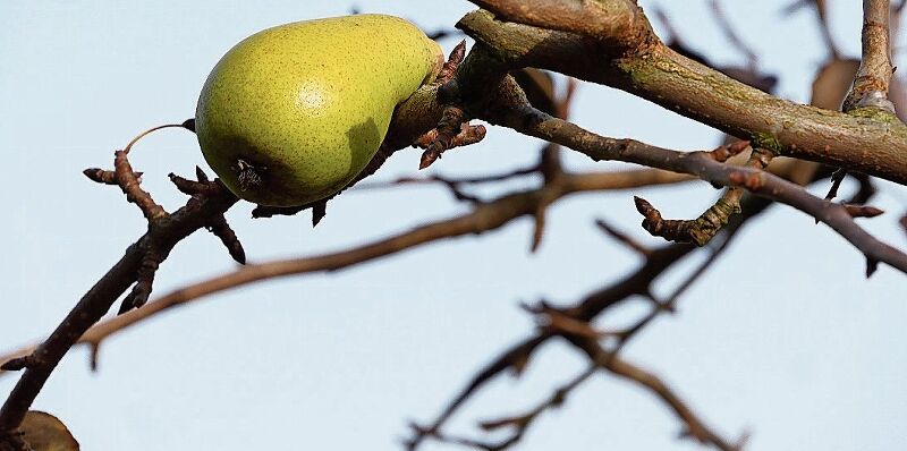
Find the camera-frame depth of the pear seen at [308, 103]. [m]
0.643 m

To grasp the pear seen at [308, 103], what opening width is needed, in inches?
2.4 in

